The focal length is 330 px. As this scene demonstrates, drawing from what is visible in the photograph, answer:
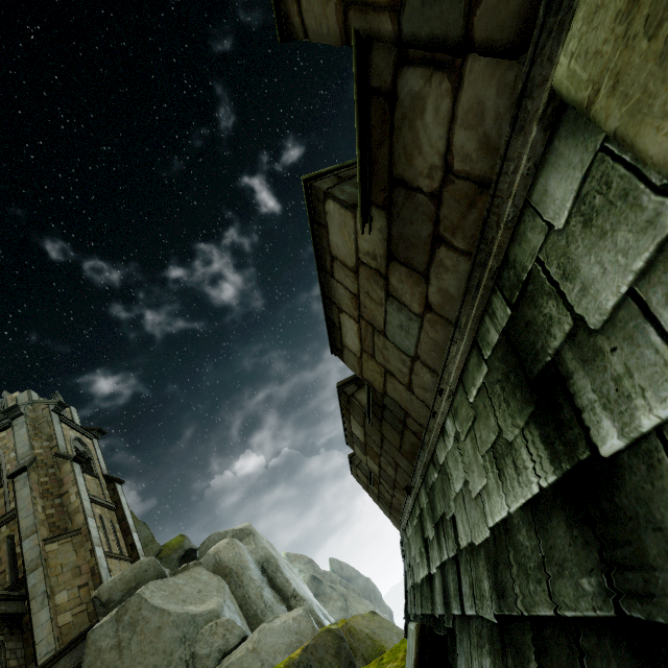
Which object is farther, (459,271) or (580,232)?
(459,271)

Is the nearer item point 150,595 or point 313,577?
point 150,595

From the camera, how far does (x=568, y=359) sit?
3.92 ft

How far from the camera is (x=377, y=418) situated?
5047 mm

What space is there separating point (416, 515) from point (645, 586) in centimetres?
447

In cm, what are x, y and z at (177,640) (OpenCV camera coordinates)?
(-560, 1098, 1198)

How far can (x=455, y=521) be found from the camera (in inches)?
113

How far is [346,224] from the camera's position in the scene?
290 cm

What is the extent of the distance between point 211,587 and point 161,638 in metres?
3.03

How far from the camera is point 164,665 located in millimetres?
11570

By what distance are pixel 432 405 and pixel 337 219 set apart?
2.01 metres

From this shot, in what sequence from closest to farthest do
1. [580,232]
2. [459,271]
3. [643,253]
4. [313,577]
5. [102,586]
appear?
[643,253], [580,232], [459,271], [102,586], [313,577]

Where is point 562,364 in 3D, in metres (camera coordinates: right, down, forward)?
(0.84, 0.11, 1.23)

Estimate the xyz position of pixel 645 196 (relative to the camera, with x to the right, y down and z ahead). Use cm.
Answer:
(77, -34, 82)

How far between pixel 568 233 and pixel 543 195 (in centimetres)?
20

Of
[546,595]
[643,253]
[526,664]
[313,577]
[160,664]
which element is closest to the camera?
[643,253]

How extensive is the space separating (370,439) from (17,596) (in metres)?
18.5

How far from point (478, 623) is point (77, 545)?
822 inches

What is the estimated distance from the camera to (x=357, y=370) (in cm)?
458

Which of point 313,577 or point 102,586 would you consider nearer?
point 102,586

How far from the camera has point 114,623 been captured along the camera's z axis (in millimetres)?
12398

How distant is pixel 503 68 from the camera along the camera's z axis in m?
1.38

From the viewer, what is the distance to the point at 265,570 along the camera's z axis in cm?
1941
